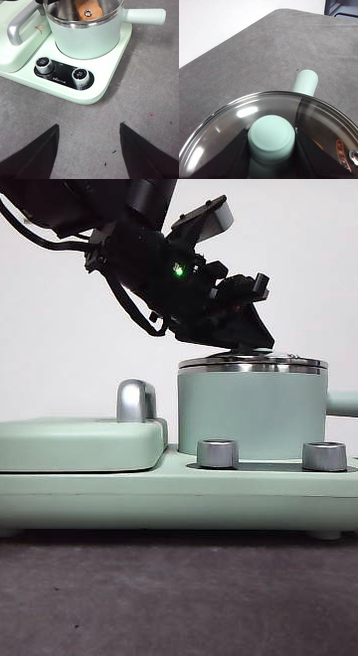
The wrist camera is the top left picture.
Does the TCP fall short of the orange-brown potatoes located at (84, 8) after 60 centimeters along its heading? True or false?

False.

